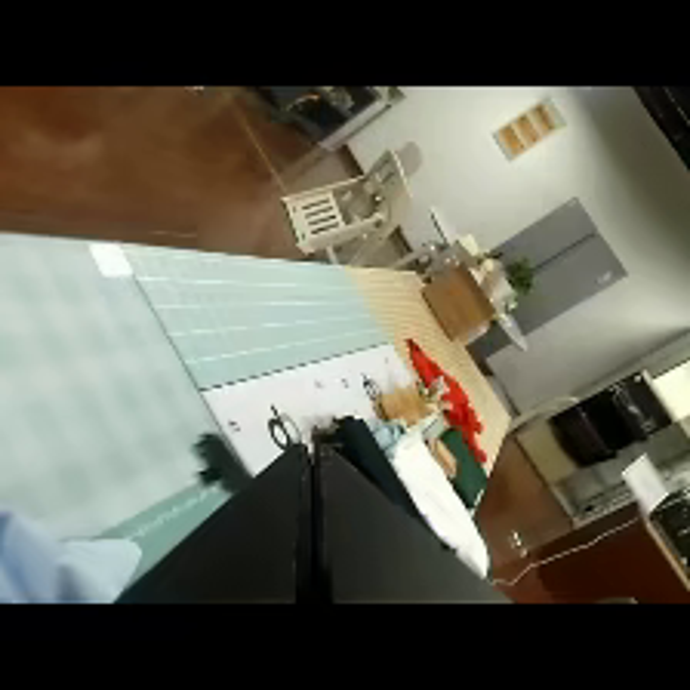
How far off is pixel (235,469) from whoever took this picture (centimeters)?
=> 101.7 centimeters from the camera.
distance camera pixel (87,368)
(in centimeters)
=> Around 86.9 centimeters.
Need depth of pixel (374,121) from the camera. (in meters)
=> The camera is 5.911 meters from pixel (374,121).
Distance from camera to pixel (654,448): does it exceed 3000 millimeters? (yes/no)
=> yes
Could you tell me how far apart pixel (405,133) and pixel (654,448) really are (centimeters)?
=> About 306.5 centimeters apart.
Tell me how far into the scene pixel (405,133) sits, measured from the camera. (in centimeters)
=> The camera is 584.2 centimeters from pixel (405,133).
